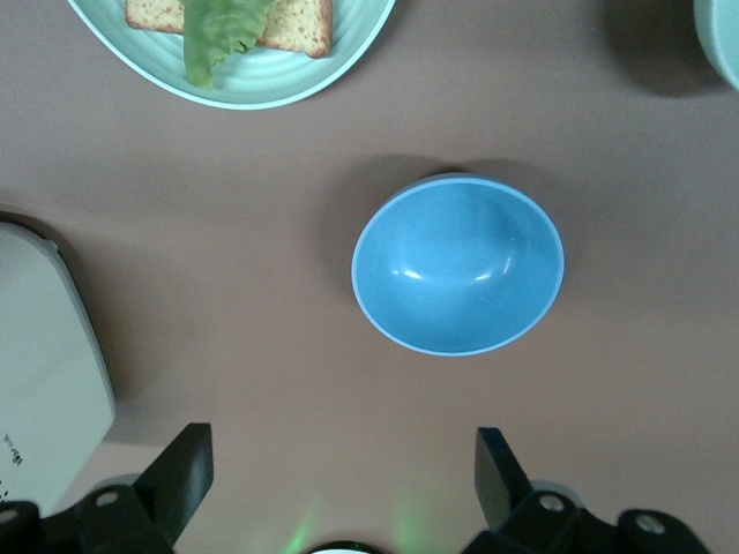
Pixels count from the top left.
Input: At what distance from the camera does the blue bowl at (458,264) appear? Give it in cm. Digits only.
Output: 33.8
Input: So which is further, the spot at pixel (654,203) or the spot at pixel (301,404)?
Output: spot at pixel (301,404)
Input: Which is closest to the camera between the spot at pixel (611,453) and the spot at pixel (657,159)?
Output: spot at pixel (657,159)
